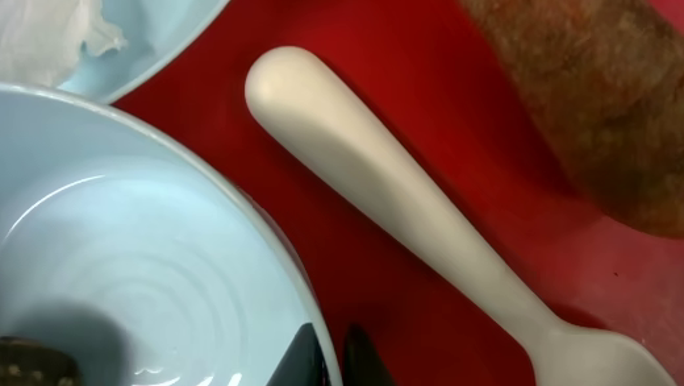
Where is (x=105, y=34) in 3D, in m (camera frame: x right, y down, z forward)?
(-0.053, -0.035, 0.095)

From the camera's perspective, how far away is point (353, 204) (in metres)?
0.11

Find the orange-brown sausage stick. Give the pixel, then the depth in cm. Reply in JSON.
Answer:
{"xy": [587, 87], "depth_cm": 8.4}

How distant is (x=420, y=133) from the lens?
0.11 metres

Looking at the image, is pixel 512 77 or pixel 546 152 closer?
pixel 512 77

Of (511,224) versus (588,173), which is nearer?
(588,173)

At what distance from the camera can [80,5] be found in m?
0.09

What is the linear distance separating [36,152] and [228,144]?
4.2cm

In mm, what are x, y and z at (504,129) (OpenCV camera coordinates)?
(44, -17, 115)

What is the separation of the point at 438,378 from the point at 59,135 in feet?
0.37

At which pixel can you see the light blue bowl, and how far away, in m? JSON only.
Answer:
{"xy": [87, 258], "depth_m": 0.106}

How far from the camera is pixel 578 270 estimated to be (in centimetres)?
12.1

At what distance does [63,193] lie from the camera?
3.99 inches

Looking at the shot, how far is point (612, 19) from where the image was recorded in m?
0.08

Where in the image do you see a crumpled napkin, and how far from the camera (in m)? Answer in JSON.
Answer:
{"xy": [7, 15], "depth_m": 0.093}

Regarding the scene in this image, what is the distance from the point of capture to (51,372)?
0.330 ft

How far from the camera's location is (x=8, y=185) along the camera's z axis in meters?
0.09

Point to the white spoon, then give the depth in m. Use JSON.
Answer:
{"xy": [416, 219], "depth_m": 0.109}

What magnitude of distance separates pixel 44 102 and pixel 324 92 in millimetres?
58

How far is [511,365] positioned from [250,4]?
12.2 centimetres
